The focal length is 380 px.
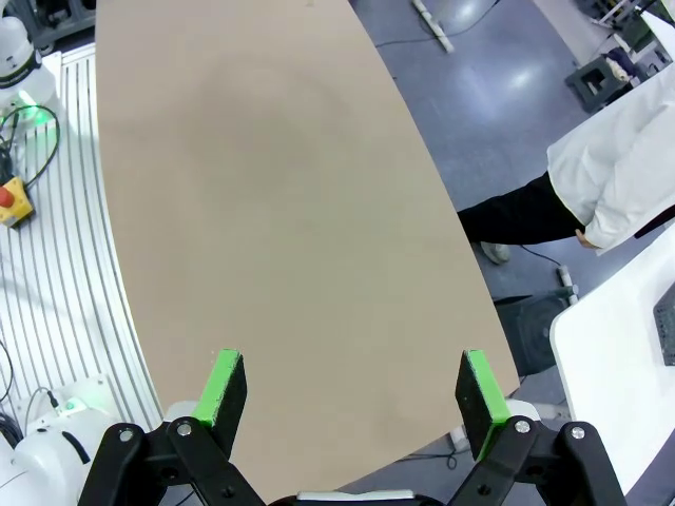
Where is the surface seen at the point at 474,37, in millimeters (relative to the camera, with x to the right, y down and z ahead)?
(940, -1559, 2222)

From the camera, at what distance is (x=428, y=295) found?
0.653 m

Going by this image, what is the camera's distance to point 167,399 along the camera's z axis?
504 mm

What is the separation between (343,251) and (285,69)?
15.29 inches

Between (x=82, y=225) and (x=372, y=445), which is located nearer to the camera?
(x=372, y=445)

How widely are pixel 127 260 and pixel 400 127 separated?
0.561 metres

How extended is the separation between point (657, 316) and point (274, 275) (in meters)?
1.067

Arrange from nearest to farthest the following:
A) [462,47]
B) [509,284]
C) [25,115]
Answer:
[25,115] < [509,284] < [462,47]

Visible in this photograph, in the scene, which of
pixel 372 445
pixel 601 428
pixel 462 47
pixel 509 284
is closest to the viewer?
pixel 372 445

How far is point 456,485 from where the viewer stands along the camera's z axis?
4.824 feet

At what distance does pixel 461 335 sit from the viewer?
65.2cm

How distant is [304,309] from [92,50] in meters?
0.871

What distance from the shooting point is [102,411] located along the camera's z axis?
1.882 ft

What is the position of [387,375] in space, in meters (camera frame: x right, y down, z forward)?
(0.079, 0.186, 0.600)

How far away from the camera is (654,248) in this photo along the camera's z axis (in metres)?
0.904

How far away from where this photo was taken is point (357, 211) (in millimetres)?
656

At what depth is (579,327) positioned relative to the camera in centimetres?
74.4

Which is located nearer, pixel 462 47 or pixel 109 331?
pixel 109 331

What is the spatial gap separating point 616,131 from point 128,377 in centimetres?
124.5

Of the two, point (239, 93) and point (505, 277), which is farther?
point (505, 277)

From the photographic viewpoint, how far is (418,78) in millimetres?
1960

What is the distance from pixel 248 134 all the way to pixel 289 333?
35.1 cm

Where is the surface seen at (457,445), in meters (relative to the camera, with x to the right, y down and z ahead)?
(0.523, 0.814, 1.500)
